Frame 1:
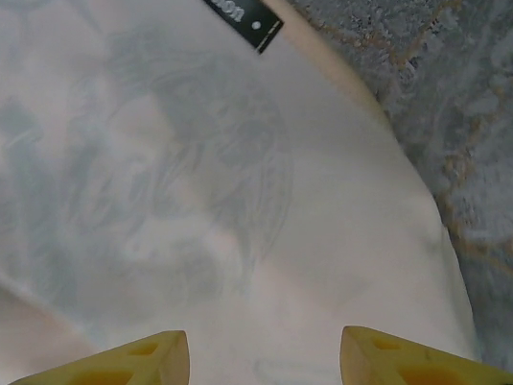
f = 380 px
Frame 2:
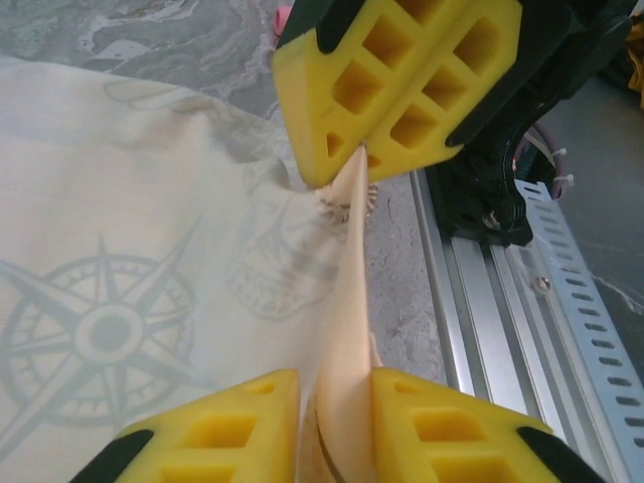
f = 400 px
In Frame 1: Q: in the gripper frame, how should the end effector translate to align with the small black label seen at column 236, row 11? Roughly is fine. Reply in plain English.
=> Adjust 0 in left and 3 in up.
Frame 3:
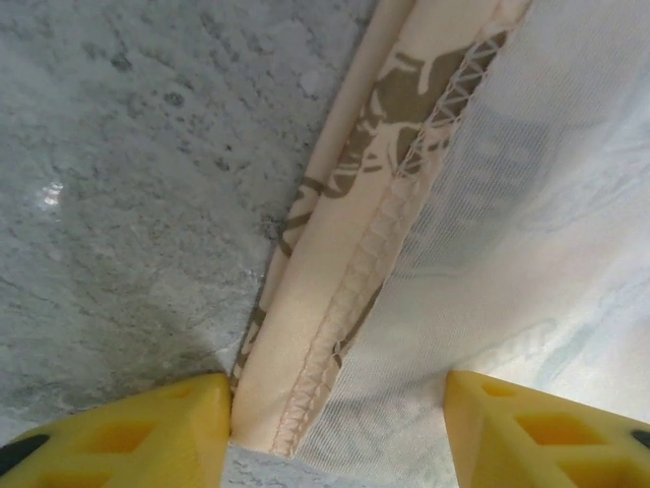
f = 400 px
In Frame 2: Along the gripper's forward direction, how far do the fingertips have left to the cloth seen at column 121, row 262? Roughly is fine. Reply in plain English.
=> 3 in or so.
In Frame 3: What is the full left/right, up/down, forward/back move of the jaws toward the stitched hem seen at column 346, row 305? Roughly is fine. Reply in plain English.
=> Looks like 0 in right, 1 in up and 0 in forward.
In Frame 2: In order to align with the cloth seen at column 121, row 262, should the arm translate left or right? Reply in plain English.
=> Left for the cloth seen at column 121, row 262.
